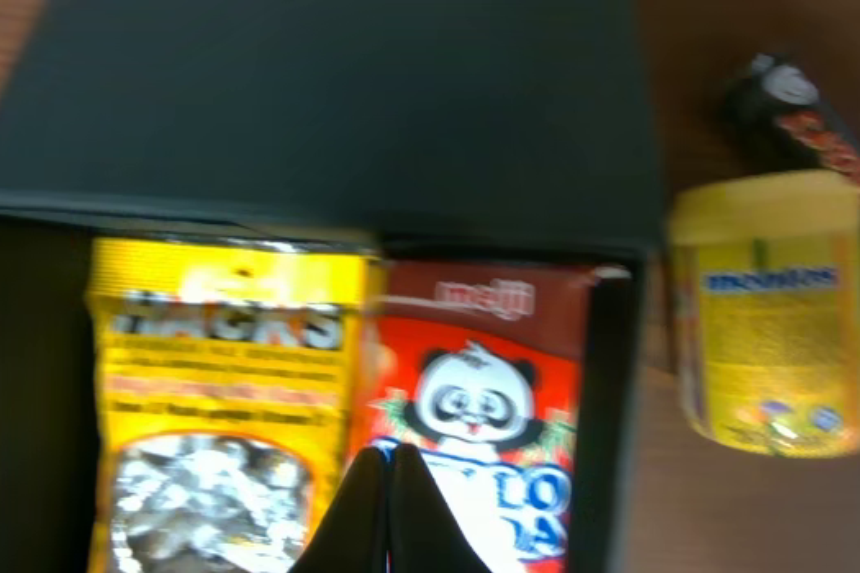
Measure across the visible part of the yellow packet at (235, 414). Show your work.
Real size ≈ 9.4 cm
Edge pixels: (98, 414), (345, 415)
Apparent size = √((345 - 98)² + (415 - 414)²) = 247 px
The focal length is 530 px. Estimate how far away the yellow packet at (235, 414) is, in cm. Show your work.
Depth = focal length × real size / apparent size = 530 × 9.4 / 247 = 20.2 cm
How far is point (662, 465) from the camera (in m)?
0.228
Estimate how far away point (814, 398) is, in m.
0.166
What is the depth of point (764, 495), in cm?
22.7
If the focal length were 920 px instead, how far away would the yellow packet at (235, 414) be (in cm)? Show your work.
Depth = focal length × real size / apparent size = 920 × 9.4 / 247 = 35.0 cm
